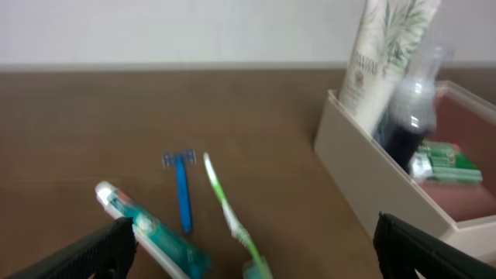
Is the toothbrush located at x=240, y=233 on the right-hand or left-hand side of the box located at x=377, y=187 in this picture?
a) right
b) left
b
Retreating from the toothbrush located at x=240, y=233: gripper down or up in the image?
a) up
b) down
a
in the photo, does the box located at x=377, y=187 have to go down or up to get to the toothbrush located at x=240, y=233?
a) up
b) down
b
